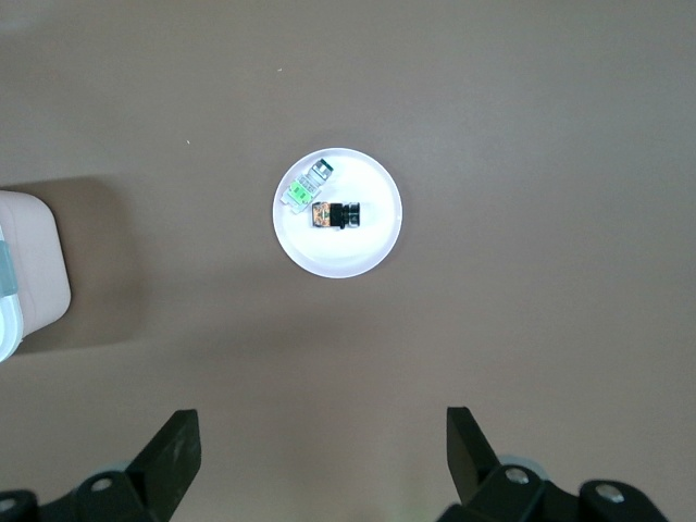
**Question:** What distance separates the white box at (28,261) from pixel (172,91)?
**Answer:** about 29.8 centimetres

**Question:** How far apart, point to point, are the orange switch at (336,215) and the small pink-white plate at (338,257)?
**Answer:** about 6.6 centimetres

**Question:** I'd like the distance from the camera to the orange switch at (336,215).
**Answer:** about 59.1 centimetres

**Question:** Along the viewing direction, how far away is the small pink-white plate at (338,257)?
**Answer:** about 62.5 centimetres

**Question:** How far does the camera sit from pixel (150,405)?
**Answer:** about 66.7 centimetres

